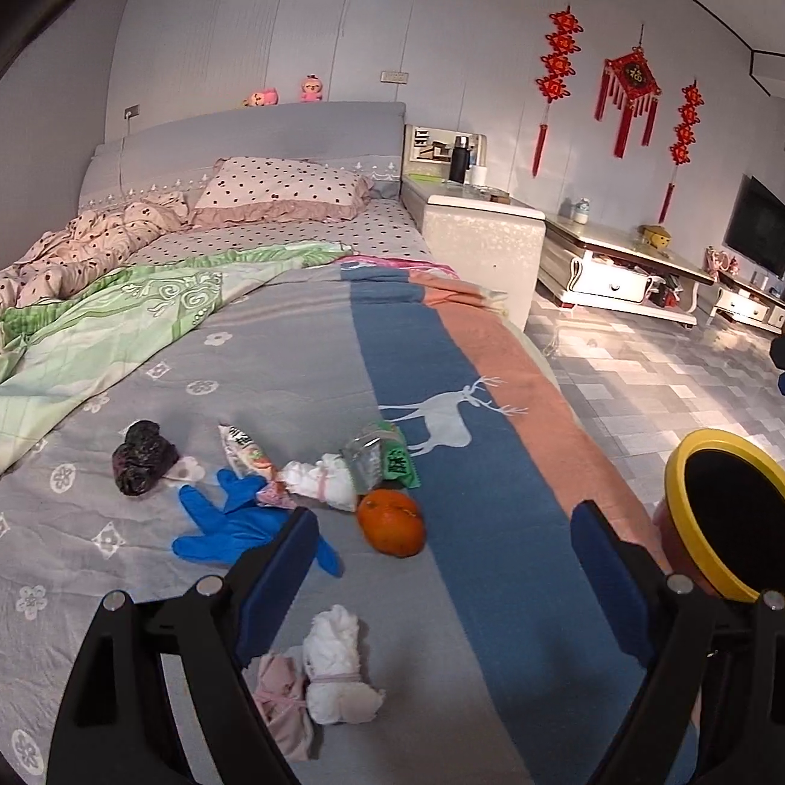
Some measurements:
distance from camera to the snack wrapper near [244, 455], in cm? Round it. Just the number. 32
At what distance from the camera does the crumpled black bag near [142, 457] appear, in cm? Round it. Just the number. 26
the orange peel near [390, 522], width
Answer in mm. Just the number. 48
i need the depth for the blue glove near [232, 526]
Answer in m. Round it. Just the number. 0.25
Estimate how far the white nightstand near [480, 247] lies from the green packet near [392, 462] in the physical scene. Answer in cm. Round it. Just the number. 111
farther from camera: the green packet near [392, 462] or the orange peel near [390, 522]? green packet
